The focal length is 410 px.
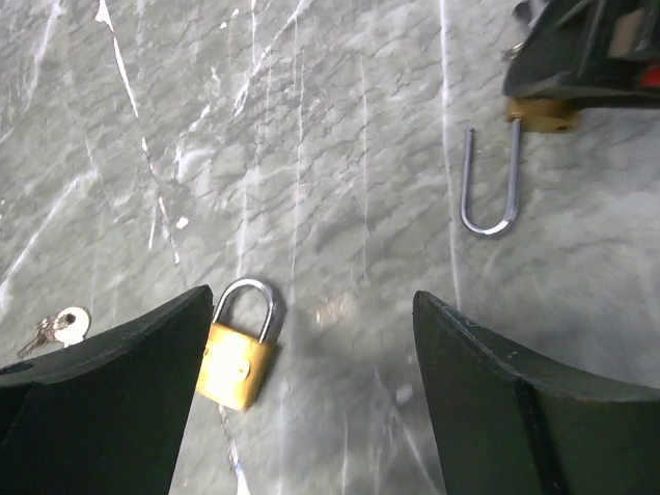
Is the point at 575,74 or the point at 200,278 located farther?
the point at 200,278

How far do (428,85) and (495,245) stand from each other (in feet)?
0.29

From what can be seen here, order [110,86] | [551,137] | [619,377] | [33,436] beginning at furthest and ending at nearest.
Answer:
[110,86], [551,137], [619,377], [33,436]

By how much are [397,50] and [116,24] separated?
0.18 metres

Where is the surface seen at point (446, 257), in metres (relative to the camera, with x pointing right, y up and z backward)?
(0.053, -0.005, -0.186)

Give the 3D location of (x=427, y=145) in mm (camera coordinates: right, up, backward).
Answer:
(47, 50, -198)

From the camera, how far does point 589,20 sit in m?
0.11

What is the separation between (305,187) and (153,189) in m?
0.09

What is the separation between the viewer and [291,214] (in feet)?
0.68

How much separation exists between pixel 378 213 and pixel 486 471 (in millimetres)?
131

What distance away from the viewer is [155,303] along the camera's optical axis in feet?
0.70

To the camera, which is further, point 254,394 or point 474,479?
point 254,394

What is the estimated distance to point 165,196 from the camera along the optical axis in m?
0.23

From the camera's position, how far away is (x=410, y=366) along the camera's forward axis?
179 millimetres

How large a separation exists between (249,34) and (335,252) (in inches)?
5.53

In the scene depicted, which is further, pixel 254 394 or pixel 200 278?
pixel 200 278

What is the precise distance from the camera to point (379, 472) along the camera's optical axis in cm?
17.3

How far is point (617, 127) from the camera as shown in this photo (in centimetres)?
18.1

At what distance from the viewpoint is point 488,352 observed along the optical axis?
89mm

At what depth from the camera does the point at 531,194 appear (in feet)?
0.60

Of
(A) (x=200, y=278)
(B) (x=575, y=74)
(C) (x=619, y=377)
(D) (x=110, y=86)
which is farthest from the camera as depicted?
(D) (x=110, y=86)

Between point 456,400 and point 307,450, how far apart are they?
0.11 m

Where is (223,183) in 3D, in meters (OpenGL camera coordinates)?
(-0.057, 0.035, -0.218)
